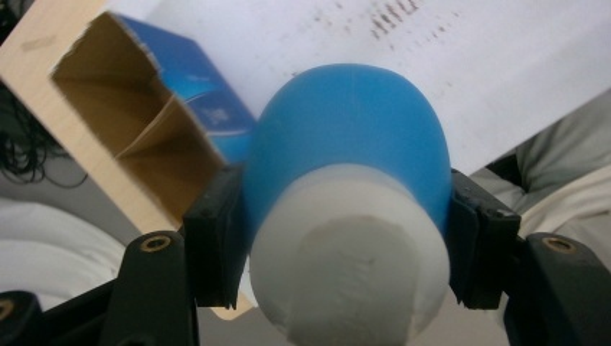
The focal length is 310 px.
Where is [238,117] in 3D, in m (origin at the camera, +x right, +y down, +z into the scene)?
(-0.084, -0.070, 0.397)

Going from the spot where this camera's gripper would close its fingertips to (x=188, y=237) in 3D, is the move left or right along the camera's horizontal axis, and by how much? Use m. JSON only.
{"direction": "left", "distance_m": 0.038}

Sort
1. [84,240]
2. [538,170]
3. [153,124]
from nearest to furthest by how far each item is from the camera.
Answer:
[153,124] < [538,170] < [84,240]

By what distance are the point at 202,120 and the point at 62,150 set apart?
1.298 meters

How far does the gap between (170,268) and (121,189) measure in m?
0.545

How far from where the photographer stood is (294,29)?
1.348 feet

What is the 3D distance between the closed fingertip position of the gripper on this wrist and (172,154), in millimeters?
330

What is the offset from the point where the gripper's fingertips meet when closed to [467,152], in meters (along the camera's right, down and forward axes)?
(0.212, -0.035, 0.311)

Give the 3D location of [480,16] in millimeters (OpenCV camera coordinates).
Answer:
(216, -192, 380)

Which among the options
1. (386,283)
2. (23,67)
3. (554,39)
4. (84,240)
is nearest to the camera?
(386,283)

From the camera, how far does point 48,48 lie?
1.579 ft

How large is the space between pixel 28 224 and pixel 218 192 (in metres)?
1.622

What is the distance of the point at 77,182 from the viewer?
1282 mm

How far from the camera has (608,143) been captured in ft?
1.634

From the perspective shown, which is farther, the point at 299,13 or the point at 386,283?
the point at 299,13

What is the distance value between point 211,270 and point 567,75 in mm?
489

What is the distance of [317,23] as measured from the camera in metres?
0.406

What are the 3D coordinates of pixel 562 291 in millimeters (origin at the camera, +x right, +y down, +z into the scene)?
(48, 22, 57)

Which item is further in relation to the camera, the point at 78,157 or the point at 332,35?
the point at 78,157

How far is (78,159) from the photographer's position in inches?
20.74

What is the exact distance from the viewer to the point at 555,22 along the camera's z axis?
1.220 feet

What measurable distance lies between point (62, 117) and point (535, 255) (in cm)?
64.0

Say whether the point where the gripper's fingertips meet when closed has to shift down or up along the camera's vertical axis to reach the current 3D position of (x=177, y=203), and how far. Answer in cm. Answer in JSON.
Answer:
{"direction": "down", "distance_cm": 2.9}

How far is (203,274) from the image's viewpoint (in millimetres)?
76

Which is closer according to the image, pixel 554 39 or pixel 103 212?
pixel 554 39

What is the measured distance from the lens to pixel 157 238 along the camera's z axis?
0.074 m

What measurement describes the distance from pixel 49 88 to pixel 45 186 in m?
1.077
